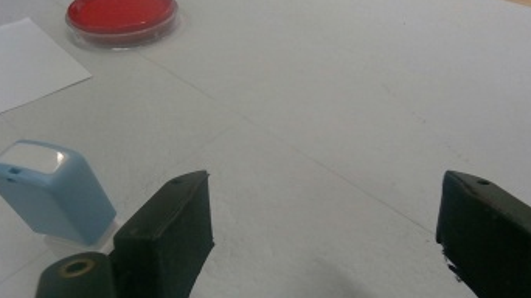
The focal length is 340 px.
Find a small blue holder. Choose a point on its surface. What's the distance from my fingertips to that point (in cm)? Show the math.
Where the fingertips would meet: at (320, 199), depth ≈ 11.2 cm
Small blue holder: at (39, 174), depth ≈ 8.9 cm
Ahead = object depth - fingertip depth = 8.9 - 11.2 = -2.3 cm
Right of the fingertips ≈ -7.7 cm
Down from the fingertips ≈ -0.8 cm
Distance = sqrt(ahead^2 + right^2 + down^2) = sqrt((-2.3)^2 + (-7.7)^2 + (-0.8)^2) = 8.1 cm
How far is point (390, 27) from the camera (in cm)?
28.0
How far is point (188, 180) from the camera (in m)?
0.091
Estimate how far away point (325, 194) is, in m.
0.164
